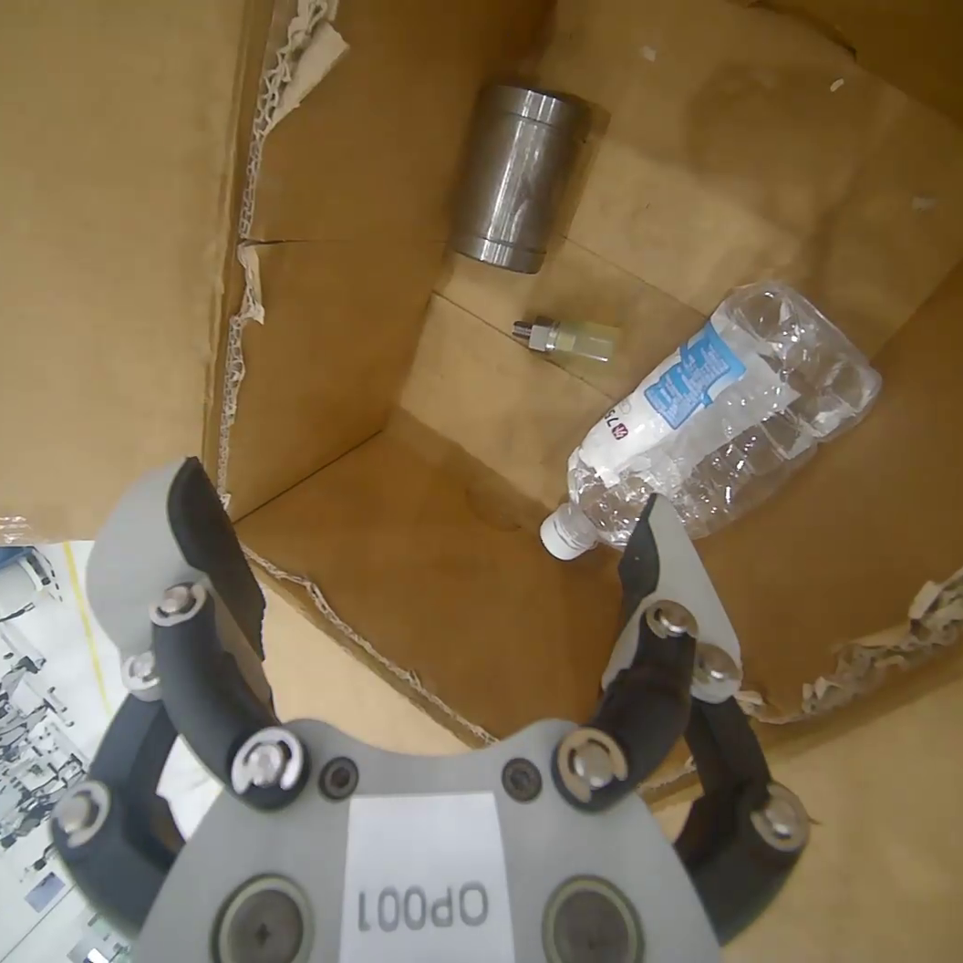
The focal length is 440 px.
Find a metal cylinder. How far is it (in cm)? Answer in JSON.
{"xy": [516, 177], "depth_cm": 19.2}
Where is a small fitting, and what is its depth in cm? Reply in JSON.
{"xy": [566, 336], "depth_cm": 24.3}
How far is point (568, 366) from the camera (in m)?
0.263
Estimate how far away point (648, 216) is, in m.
0.213
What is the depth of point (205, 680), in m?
0.069
